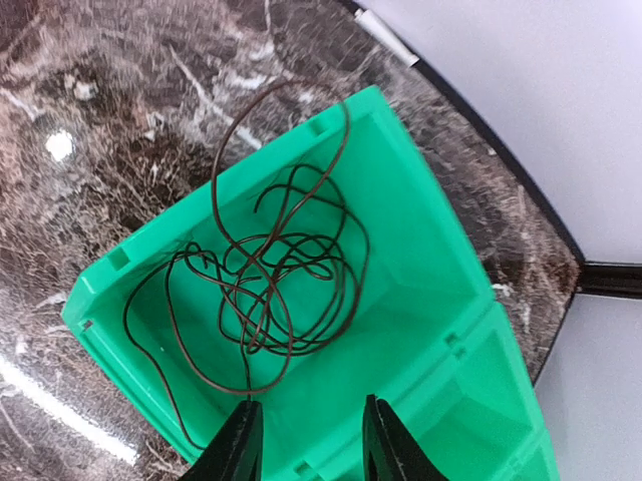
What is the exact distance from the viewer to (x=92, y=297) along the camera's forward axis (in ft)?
0.355

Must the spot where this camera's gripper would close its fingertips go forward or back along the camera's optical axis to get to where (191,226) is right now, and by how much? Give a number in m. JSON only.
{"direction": "forward", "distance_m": 0.030}

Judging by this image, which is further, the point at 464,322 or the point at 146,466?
the point at 146,466

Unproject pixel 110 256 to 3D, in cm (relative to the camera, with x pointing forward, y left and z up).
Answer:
(10.9, 7.2, -0.5)

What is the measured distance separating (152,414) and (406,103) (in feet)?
0.836

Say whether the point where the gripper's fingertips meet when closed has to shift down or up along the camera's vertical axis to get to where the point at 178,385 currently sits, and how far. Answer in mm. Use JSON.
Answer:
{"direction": "down", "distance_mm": 26}

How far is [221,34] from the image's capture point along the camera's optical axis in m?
0.193

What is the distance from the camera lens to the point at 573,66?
17.6cm

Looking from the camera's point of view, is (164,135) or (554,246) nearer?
(164,135)

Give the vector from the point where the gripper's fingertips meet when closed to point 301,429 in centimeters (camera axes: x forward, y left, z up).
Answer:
(5.2, 0.5, -3.6)

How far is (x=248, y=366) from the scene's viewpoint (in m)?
0.197

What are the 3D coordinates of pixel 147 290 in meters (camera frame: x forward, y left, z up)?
(0.180, 0.093, -0.028)

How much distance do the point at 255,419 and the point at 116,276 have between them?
71 millimetres

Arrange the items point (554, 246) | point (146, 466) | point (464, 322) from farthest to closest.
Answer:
point (554, 246)
point (146, 466)
point (464, 322)

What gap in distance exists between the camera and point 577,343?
0.323 m

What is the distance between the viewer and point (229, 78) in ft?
0.641

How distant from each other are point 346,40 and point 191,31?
0.360 ft

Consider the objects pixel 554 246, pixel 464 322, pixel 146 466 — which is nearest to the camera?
pixel 464 322

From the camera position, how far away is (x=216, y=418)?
17.9 cm

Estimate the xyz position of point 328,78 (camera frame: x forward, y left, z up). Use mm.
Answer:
(215, -11, 110)

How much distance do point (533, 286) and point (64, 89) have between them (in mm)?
403

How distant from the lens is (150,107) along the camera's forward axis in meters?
0.181

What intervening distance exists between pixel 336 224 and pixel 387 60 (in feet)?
0.438

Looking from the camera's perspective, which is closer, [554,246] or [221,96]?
[221,96]

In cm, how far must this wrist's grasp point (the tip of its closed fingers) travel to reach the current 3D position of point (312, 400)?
7.8

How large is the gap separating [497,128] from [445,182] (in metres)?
0.104

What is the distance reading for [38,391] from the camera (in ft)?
0.509
